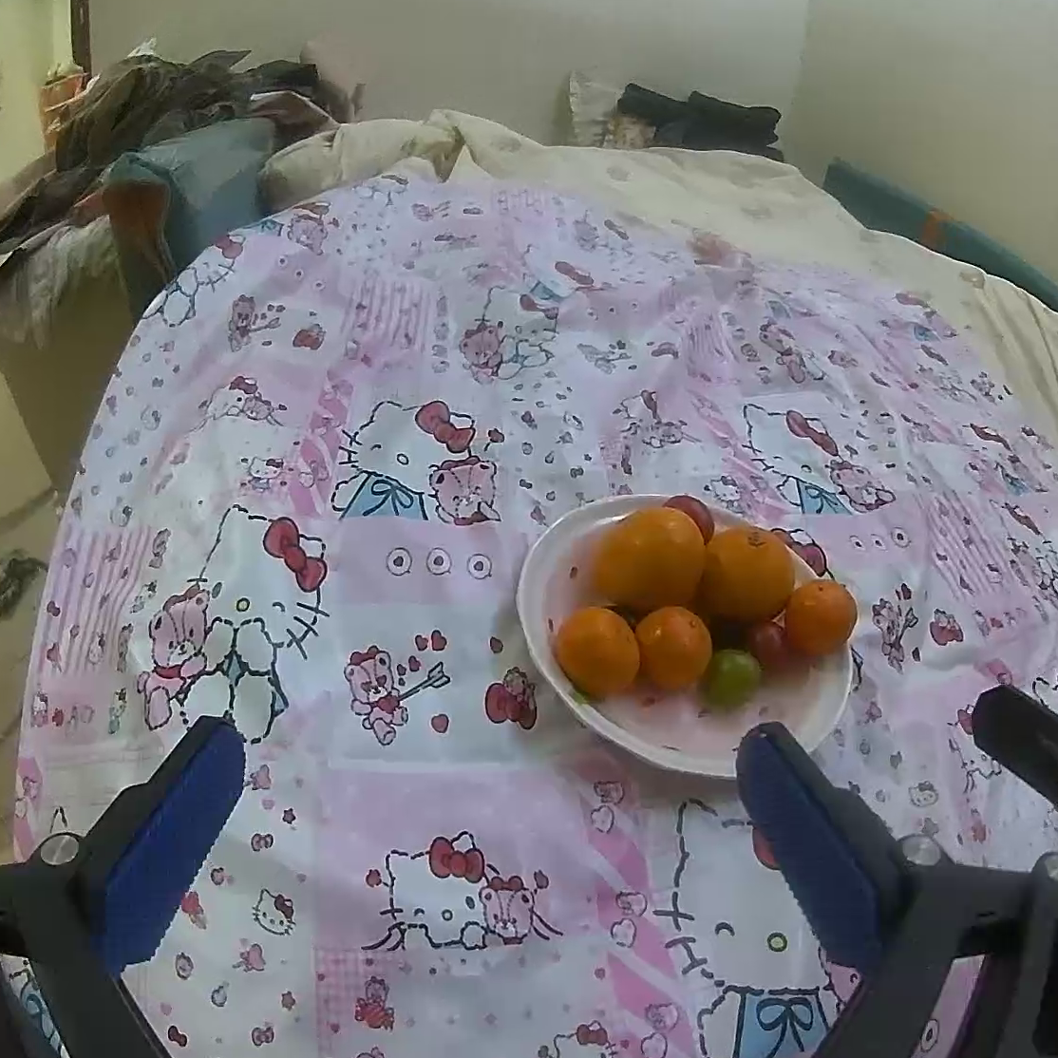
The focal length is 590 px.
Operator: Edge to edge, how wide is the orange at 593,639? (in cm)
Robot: 4.0 cm.
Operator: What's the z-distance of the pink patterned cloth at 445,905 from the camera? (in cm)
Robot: 20.5 cm.
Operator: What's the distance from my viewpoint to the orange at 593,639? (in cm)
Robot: 27.5 cm.
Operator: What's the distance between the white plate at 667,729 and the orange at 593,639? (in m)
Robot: 0.062 m.
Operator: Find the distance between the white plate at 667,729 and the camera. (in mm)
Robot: 277 mm.
